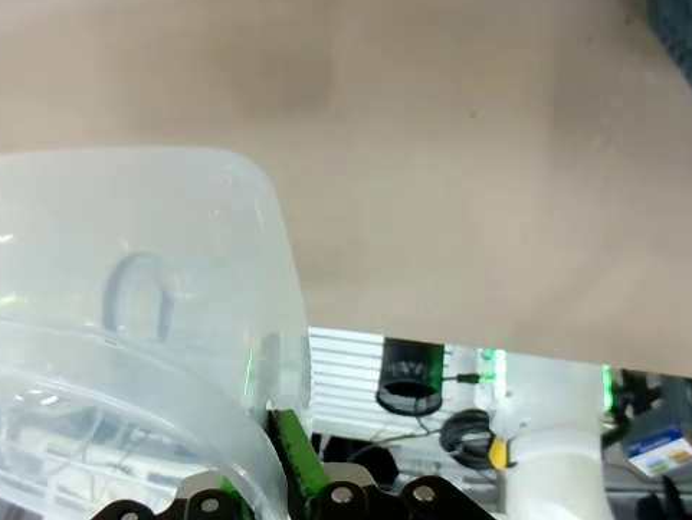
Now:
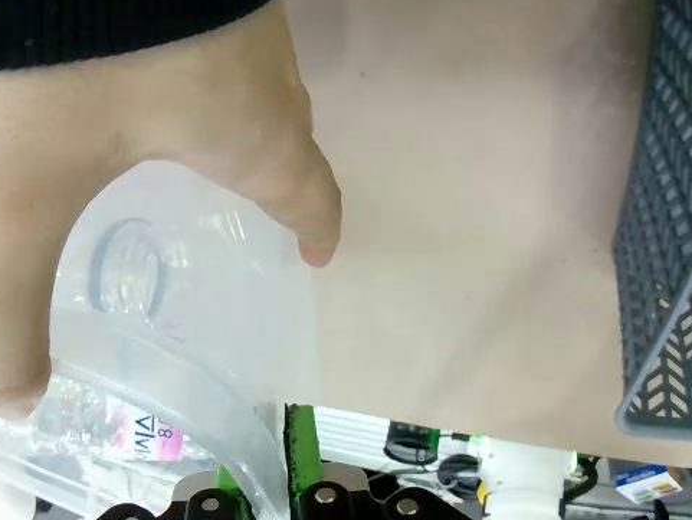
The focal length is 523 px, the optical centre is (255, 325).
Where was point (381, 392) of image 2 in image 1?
[367, 288]
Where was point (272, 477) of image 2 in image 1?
moved
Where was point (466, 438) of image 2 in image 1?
[475, 380]
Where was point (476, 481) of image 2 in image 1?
[487, 443]
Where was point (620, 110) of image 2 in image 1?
out of view
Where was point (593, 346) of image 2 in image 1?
[641, 181]
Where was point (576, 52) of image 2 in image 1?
out of view
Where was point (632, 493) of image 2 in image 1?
[645, 464]
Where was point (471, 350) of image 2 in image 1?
[482, 200]
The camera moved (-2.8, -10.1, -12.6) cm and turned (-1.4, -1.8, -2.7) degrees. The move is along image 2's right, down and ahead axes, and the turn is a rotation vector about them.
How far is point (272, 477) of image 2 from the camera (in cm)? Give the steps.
In image 1: it moved, so can't triangulate
Depth by eye ≈ 12.1 cm
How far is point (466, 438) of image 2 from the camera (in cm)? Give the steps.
In image 1: (475, 380)
Lens distortion: too large to triangulate
Depth by eye ≈ 71.2 cm
